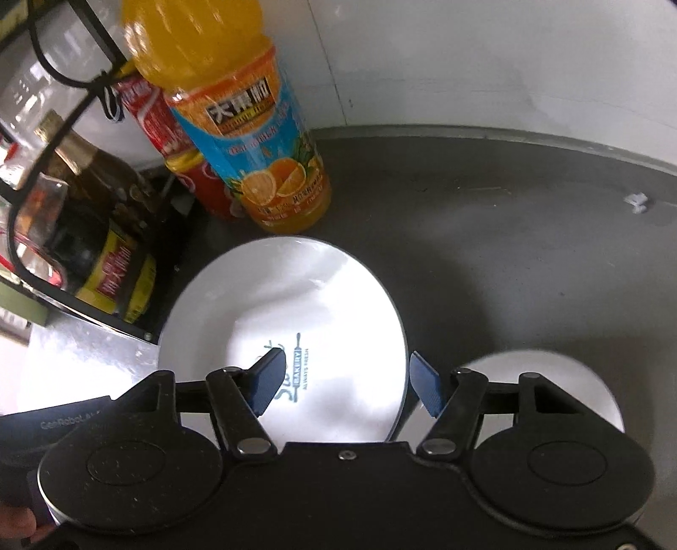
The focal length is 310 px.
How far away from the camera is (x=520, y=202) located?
266mm

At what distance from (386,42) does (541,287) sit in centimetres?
23.3

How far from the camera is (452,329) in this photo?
0.237 metres

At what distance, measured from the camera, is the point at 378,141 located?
0.269 metres

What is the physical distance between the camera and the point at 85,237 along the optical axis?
0.180 metres

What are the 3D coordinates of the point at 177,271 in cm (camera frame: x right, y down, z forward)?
(-17.0, -0.8, 28.5)

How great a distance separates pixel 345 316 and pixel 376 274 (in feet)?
0.173

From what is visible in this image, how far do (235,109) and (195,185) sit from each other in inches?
4.61

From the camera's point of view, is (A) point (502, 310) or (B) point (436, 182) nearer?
(A) point (502, 310)

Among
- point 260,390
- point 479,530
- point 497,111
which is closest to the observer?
point 479,530

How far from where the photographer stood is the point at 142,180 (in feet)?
0.809

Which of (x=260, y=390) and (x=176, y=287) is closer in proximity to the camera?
(x=260, y=390)

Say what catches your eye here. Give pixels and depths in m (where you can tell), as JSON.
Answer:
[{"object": "printed plate", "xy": [296, 305], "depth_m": 0.248}, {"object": "smaller plate", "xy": [550, 372]}, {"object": "grey countertop", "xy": [487, 220], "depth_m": 0.267}]

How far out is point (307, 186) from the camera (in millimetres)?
244

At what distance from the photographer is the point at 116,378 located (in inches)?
11.23

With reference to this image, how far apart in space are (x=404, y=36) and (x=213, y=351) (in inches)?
11.35

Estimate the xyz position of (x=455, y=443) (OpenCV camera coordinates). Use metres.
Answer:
(0.023, 0.034, 0.056)

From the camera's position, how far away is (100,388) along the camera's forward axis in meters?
0.285
